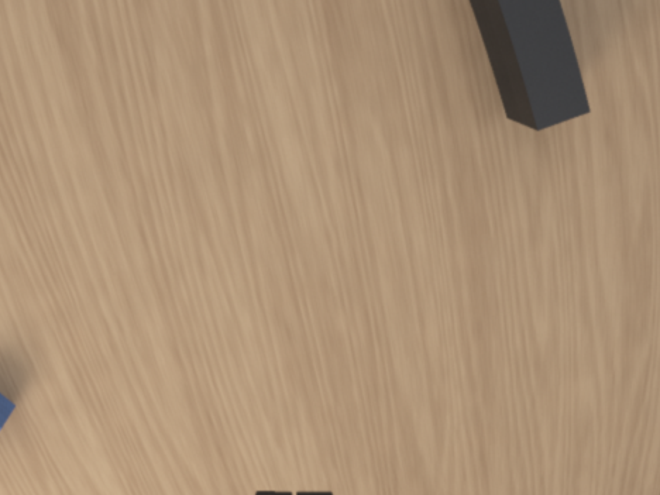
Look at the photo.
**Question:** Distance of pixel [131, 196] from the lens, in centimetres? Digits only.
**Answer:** 21.9

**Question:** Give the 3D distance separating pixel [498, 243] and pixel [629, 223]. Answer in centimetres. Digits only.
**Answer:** 6.1

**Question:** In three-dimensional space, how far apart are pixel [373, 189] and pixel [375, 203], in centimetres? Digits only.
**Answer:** 0.6

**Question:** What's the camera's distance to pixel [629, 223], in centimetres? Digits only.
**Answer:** 23.8

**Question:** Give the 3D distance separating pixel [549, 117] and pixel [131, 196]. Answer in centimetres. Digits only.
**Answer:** 15.2

